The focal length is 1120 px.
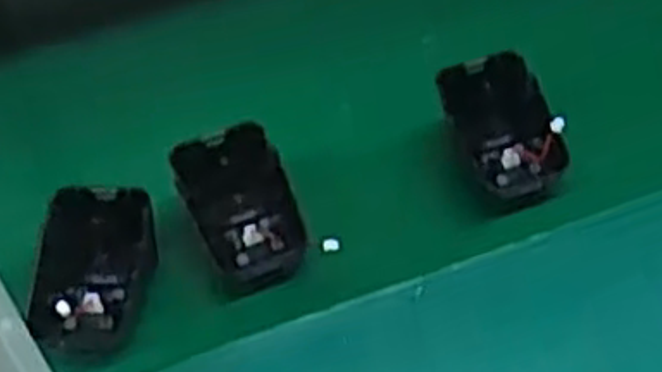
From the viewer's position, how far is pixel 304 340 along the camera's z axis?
18.20 inches

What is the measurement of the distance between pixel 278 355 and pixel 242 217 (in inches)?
3.18

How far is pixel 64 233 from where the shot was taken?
502 mm

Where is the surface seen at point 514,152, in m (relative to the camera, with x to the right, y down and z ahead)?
(0.086, -0.016, 0.516)

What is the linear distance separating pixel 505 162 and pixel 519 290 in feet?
0.206

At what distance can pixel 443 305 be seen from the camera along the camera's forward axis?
474 millimetres

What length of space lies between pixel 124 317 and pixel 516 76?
20.8 centimetres

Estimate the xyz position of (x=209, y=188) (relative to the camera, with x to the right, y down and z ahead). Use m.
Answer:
(-0.054, 0.001, 0.510)

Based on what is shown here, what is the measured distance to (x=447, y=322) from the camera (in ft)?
1.556

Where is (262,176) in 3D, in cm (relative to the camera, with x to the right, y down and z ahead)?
(-3.0, -0.4, 51.2)

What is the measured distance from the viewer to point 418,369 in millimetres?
471

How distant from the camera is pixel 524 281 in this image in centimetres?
48.9

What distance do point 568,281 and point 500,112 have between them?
0.089m

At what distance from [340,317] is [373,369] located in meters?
0.026

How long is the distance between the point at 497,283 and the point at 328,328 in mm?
77

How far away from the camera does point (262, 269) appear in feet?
1.637

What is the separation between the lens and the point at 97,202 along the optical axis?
497 millimetres

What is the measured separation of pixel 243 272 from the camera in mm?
498
